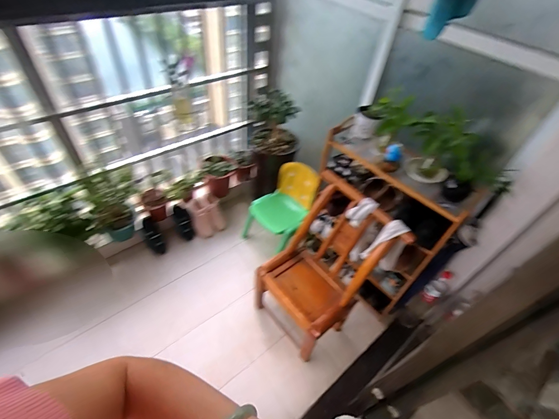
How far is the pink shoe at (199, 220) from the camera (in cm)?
177.4
